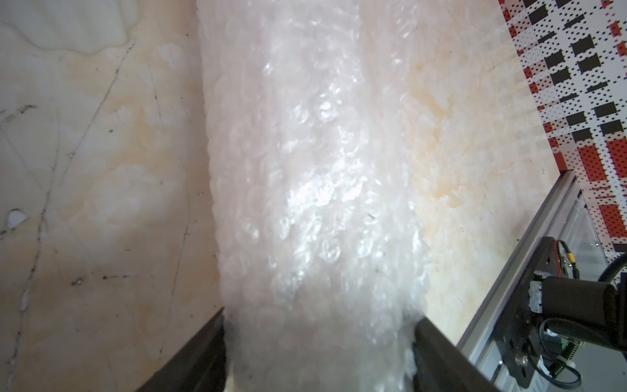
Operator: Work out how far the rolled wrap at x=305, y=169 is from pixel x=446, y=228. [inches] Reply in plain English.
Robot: It comes to 8.5 inches.
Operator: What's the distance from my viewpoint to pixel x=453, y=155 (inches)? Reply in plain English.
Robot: It's roughly 9.9 inches from the lens.
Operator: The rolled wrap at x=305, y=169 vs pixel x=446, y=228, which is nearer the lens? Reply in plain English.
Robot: Pretty sure it's the rolled wrap at x=305, y=169.
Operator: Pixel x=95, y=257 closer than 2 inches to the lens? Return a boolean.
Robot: false
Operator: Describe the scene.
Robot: A bundle of translucent white bubble wrap fills the middle of the view, with dark gripper fingers at the bottom edge. It is over a cream, marble-patterned surface with dark veins. On the right are a red, black and white checked patterned surface, a metal rail and some black equipment with cables.
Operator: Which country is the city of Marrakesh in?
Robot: Marrakesh is in Morocco.
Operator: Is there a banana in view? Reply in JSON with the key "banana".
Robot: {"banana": false}
